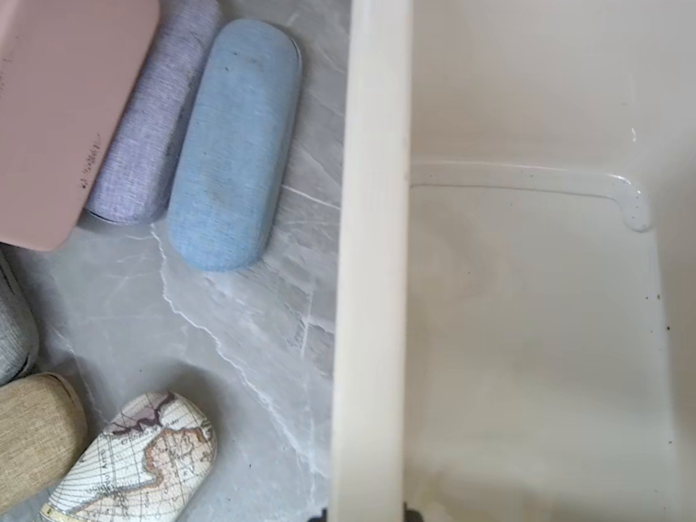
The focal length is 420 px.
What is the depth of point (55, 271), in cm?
28.4
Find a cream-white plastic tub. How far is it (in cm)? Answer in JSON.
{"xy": [639, 307], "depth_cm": 25.8}
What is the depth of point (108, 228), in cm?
28.8
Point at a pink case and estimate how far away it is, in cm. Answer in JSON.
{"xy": [52, 56], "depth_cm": 21.5}
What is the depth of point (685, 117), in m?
0.212
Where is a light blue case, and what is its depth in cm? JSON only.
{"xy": [230, 170], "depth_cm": 26.0}
